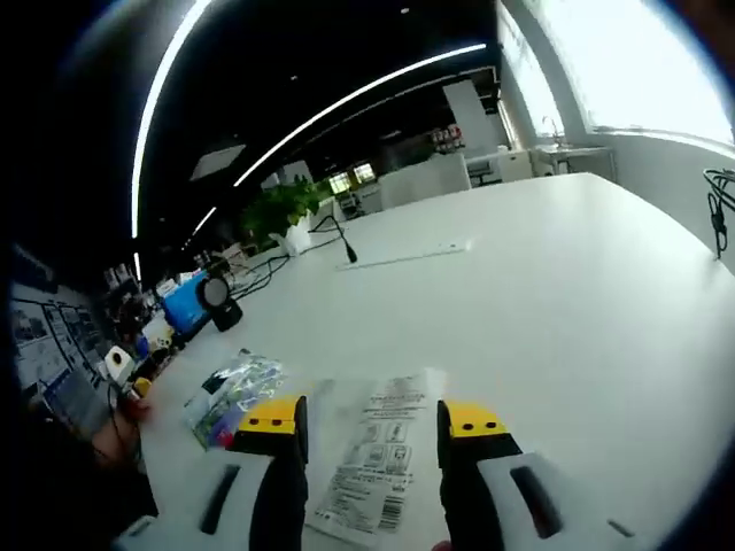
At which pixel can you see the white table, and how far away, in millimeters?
(540, 287), 229 millimeters

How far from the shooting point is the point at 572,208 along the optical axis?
1.196ft

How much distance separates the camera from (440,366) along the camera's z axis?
0.657 ft

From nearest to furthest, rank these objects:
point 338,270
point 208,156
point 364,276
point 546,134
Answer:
1. point 364,276
2. point 338,270
3. point 546,134
4. point 208,156

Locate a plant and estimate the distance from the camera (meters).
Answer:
(281,212), 0.851 meters

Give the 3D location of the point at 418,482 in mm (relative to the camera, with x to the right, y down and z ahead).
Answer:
(23, 126, 114)

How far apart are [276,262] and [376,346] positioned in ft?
2.944

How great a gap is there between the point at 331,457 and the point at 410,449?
0.064m

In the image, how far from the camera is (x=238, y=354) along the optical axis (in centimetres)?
33.8

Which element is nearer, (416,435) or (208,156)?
(416,435)

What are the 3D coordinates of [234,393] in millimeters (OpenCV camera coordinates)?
(-180, 135, 235)

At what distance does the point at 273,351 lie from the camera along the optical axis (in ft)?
1.072

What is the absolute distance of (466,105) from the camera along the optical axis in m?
3.665

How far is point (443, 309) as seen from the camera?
27.2cm

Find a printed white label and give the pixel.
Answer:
(377, 454)

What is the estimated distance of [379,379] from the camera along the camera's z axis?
0.699ft

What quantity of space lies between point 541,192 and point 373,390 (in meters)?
0.639

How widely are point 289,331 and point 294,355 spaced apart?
0.078 m

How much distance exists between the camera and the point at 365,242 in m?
0.671

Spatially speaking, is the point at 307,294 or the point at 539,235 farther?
the point at 307,294
